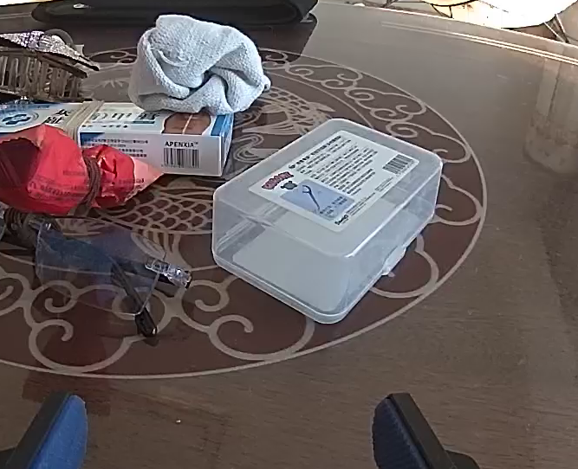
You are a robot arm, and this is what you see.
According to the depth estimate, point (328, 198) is 19 centimetres from the camera.
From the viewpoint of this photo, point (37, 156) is 17 centimetres away.
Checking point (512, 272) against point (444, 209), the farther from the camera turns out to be point (444, 209).
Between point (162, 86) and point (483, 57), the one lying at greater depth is point (483, 57).
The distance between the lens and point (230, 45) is 24 centimetres.
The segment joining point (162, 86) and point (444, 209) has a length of 15 centimetres.
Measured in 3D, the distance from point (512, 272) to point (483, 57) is 31 centimetres.
